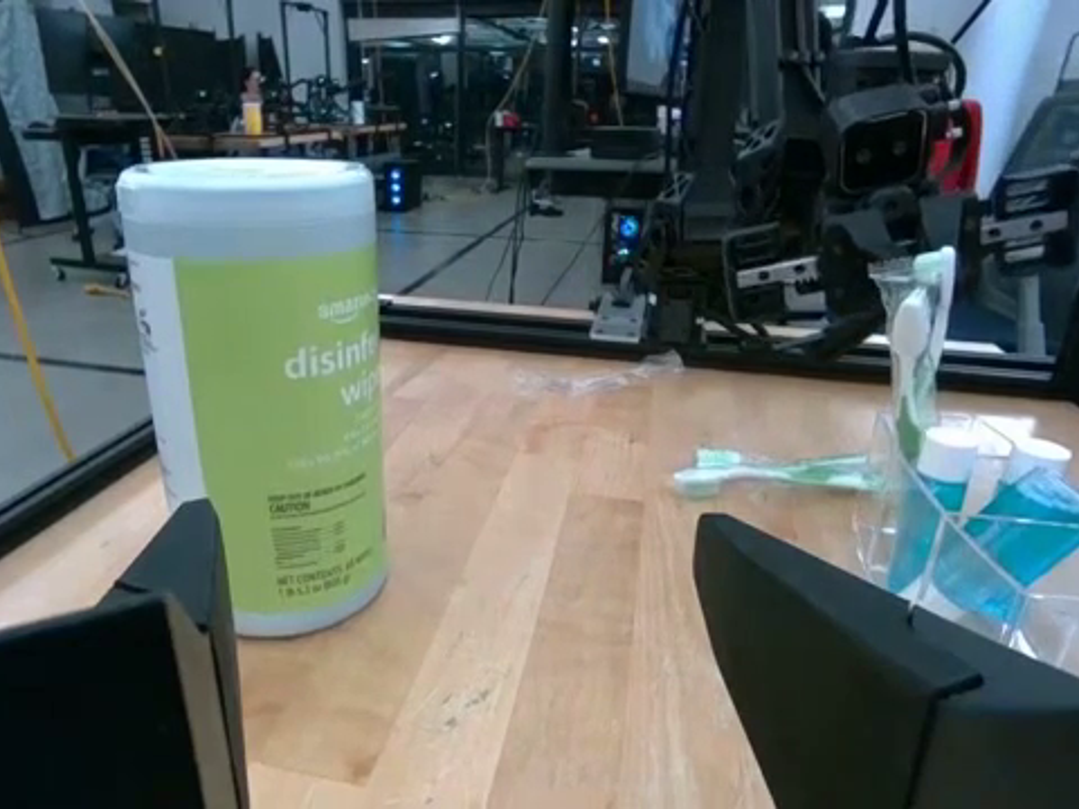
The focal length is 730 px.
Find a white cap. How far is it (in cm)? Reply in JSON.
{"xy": [949, 448], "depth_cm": 33.8}
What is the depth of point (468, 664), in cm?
33.7
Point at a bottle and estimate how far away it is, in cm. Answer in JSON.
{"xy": [934, 495], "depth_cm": 34.8}
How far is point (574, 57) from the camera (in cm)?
132.5
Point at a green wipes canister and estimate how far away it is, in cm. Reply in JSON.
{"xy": [248, 232], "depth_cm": 27.2}
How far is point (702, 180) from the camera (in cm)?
65.8
